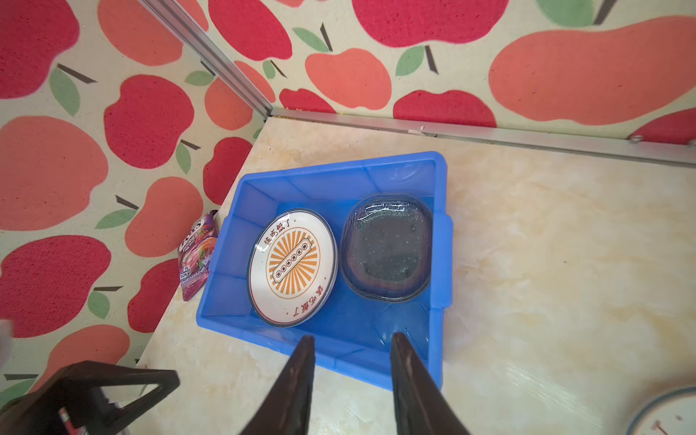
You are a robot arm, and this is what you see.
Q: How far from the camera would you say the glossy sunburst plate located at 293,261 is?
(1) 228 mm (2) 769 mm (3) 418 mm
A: 3
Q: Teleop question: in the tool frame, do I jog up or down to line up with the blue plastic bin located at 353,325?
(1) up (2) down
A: 2
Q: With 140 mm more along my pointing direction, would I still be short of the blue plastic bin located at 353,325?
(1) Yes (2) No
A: 1
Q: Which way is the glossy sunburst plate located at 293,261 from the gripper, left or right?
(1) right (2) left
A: 2
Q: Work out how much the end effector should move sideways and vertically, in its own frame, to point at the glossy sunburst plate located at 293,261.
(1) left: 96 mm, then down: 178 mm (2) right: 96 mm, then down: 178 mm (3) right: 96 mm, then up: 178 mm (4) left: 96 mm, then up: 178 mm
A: 1
